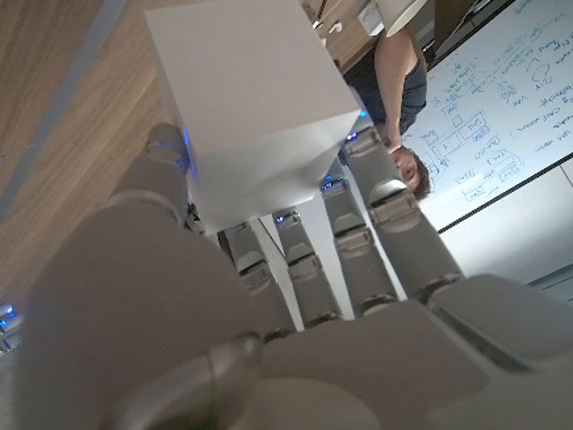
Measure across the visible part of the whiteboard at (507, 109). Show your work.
True span ~ 76.7 cm
Edges: (467, 39), (543, 171)
Apparent span = sqrt((543 - 467)**2 + (171 - 39)**2) = 152 px
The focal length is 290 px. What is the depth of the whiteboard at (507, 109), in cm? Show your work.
Depth = focal length * true span / apparent span = 290 * 76.7 / 152 = 146.3 cm
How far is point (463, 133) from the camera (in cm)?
163.8
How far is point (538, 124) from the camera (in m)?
1.526
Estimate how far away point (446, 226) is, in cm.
179.4
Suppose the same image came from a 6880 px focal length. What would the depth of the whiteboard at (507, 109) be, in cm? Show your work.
Depth = focal length * true span / apparent span = 6880 * 76.7 / 152 = 3471.7 cm
